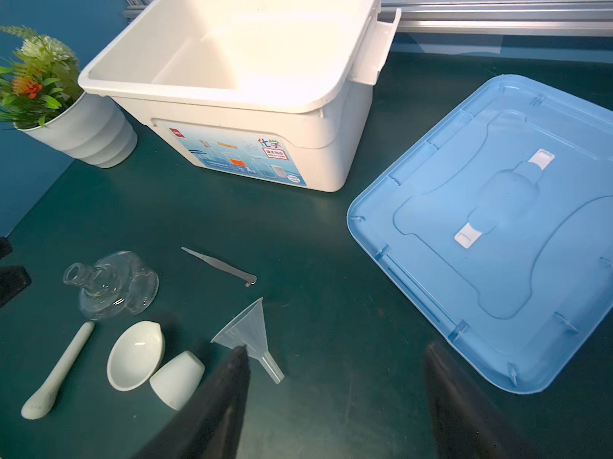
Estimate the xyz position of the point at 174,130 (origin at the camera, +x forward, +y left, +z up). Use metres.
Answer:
(0.347, 0.170, 0.123)

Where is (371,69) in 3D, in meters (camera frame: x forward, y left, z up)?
(0.228, -0.062, 0.142)

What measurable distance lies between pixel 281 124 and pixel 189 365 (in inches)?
9.88

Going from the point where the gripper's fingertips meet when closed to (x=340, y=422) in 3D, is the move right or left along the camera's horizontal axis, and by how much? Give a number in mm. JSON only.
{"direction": "right", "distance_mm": 25}

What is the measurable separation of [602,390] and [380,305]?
194 millimetres

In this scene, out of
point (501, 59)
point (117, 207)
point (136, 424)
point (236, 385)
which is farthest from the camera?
point (117, 207)

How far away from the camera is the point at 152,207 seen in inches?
17.67

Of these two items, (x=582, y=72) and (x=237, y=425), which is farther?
(x=582, y=72)

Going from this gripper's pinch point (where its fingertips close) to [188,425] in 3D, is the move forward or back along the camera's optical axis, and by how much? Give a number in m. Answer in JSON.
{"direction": "back", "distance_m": 0.030}

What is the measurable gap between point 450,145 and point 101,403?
52.0 cm

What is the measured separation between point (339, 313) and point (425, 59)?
1.401 ft

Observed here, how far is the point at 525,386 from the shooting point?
0.715 ft

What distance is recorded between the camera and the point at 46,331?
402 millimetres

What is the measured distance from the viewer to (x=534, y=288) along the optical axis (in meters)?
0.242

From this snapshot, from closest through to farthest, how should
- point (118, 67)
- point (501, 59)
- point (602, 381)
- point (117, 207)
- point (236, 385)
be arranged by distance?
point (236, 385), point (602, 381), point (118, 67), point (501, 59), point (117, 207)

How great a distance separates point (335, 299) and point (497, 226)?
20.2 centimetres

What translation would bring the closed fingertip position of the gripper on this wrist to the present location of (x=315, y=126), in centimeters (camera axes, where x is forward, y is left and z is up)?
(13.8, -0.1, 13.4)

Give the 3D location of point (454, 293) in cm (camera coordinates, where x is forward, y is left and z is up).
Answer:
(26.3, -15.7, -6.3)

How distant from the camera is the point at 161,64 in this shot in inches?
14.90

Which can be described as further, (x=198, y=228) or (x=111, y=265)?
(x=198, y=228)

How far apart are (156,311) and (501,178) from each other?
18.39 inches

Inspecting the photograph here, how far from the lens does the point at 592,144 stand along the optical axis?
0.274m

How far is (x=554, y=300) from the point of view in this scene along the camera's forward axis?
234mm

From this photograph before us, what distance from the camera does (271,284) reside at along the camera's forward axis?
0.333 m

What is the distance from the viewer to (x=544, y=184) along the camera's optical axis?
27.6cm

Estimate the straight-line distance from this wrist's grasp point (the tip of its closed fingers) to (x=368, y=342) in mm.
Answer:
198
